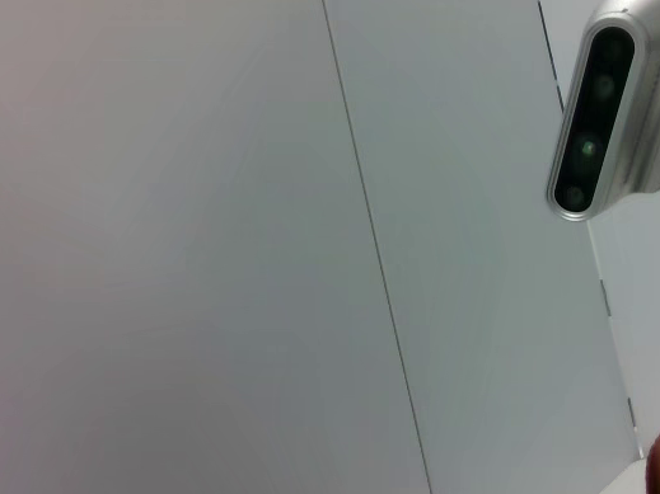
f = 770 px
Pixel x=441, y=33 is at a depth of 74.5 centimeters.
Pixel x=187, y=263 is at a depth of 51.2 centimeters.
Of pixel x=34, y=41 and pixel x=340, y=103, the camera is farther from pixel x=340, y=103.
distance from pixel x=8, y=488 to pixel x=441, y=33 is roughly 54.4 centimeters
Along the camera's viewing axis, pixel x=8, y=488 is 41.9 centimeters out.
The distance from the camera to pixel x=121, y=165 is 48.6 centimeters.
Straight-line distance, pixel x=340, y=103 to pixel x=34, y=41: 25.3 centimeters.
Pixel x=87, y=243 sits 46.4 centimeters from the camera.
